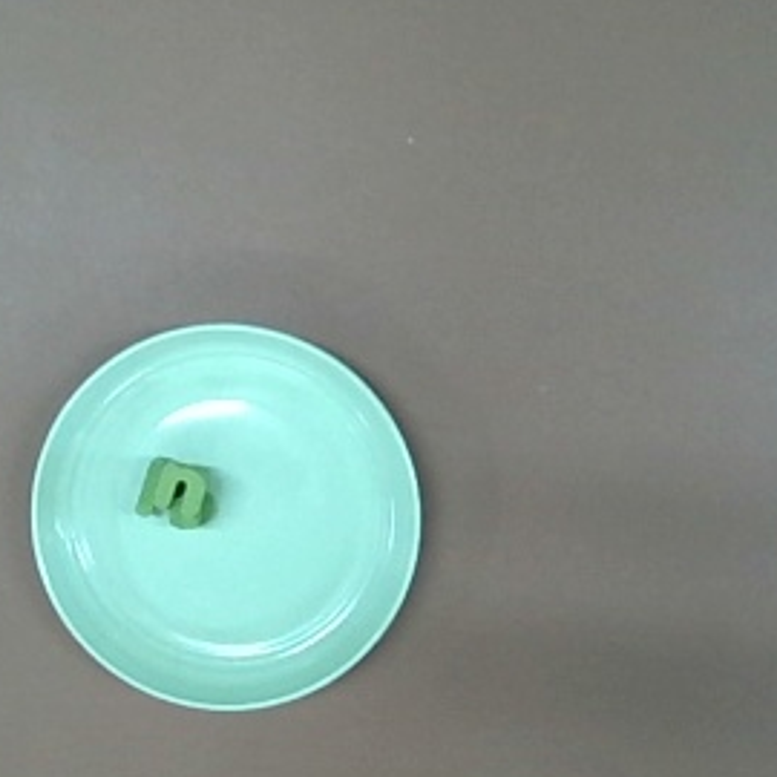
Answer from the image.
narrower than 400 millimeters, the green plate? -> Yes.
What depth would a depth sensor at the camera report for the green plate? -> 597 millimeters.
